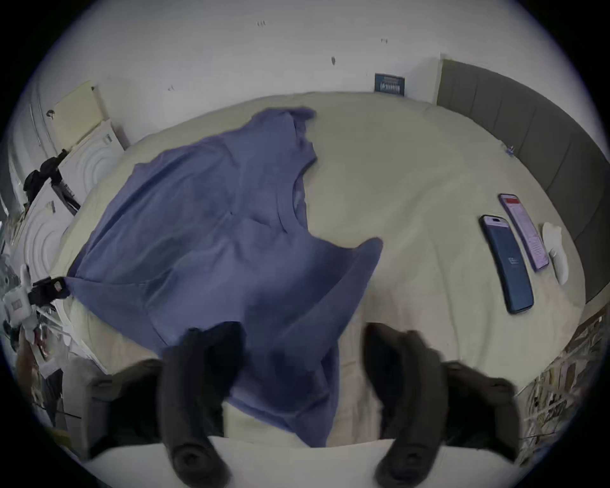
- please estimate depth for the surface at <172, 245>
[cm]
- 19.4 cm
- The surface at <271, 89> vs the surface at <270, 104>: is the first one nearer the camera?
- No
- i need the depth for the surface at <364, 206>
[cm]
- 20.4 cm
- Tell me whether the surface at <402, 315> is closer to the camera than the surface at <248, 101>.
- Yes
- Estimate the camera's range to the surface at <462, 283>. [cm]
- 13.7 cm
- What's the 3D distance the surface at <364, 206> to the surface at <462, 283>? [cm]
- 14.3 cm
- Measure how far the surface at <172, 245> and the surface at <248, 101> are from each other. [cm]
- 96.1 cm
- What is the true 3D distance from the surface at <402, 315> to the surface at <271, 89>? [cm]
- 111.7 cm
